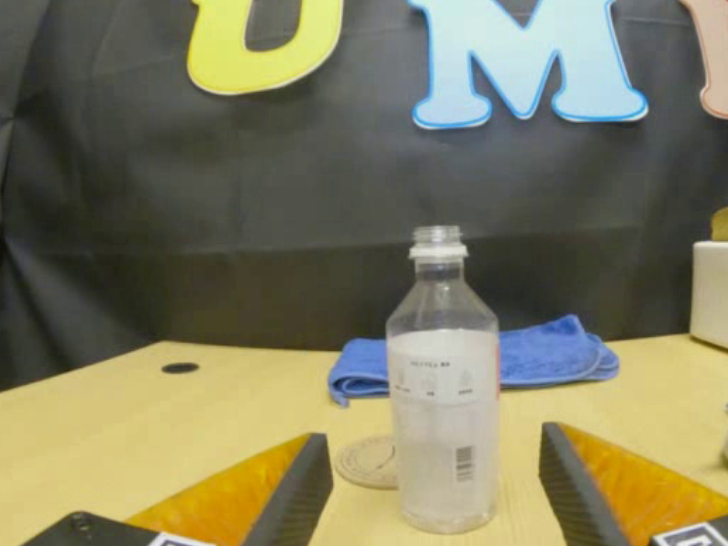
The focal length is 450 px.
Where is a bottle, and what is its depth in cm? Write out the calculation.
Location: (440, 325)
Edge pixels: (390, 379), (498, 379)
Apparent size = 498 − 390 = 108 px
Physical size ≈ 5.8 cm
Distance from the camera = focal length × physical size / apparent size = 450 × 5.8 / 108 = 24.2 cm
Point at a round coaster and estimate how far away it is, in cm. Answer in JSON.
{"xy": [366, 459], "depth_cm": 33.4}
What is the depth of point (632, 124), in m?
0.655
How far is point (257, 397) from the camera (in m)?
0.489
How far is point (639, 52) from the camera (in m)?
0.653
